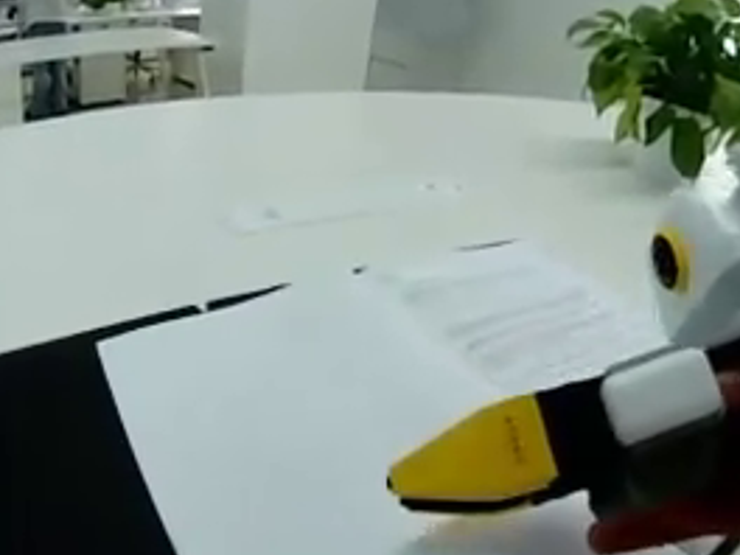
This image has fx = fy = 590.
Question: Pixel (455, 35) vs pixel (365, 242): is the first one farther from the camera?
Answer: Yep

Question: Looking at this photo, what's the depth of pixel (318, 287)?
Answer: 40.9 cm

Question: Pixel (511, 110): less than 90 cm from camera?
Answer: Nope

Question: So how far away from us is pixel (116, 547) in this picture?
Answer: 21.1 cm

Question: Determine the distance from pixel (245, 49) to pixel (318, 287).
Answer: 257.2 cm

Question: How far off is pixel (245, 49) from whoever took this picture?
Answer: 265.8 cm

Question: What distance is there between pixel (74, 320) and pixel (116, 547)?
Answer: 19.3 cm

